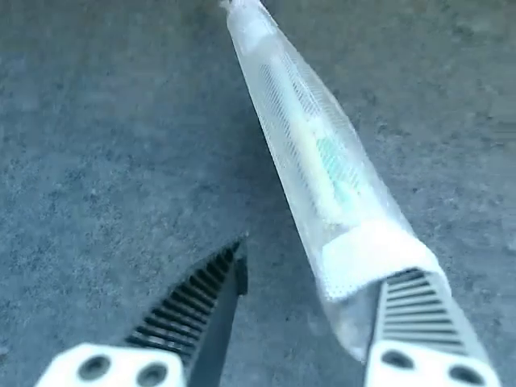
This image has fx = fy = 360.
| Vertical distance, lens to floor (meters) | 0.29 |
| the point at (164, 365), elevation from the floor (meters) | 0.21 |
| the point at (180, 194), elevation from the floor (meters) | 0.00 |
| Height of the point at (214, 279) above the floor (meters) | 0.17 |
